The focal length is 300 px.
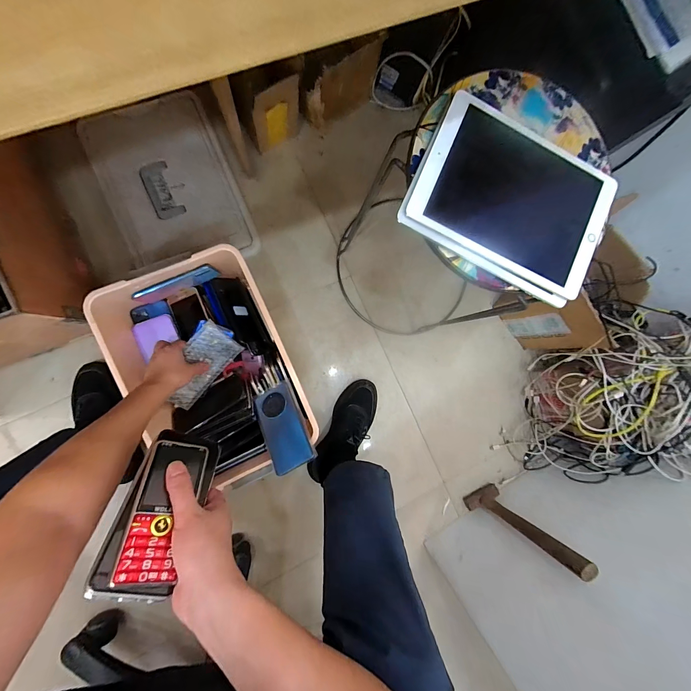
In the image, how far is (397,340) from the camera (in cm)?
80.4

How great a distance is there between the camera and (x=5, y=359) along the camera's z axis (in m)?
0.593

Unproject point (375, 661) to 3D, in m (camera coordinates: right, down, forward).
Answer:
(0.029, 0.306, 0.295)

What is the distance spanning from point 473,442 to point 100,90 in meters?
0.919

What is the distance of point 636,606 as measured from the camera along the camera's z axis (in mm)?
624

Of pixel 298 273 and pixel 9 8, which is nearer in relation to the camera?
pixel 9 8

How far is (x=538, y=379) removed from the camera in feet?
2.720

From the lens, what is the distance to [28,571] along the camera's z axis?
229 millimetres

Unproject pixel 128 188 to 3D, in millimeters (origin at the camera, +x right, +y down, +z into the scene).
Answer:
(-480, -348, 675)

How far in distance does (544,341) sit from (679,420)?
0.899ft

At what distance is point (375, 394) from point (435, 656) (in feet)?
1.616

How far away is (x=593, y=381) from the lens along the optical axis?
0.659 metres

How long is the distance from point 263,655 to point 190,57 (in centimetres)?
39.7

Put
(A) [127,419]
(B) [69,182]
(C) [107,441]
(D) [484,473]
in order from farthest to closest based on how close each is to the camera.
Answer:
(D) [484,473] > (B) [69,182] > (A) [127,419] > (C) [107,441]

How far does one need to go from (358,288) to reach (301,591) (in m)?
0.753

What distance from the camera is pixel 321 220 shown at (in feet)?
2.500

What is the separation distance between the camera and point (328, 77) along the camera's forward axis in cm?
63.1

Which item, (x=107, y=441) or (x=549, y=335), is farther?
(x=549, y=335)

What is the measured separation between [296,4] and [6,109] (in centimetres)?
11.7

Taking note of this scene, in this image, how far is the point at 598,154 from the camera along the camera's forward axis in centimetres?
40.1

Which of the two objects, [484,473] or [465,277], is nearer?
[465,277]

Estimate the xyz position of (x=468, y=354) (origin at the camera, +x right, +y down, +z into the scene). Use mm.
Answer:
(335, 25, 832)

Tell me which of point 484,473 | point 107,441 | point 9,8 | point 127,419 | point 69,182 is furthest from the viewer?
point 484,473
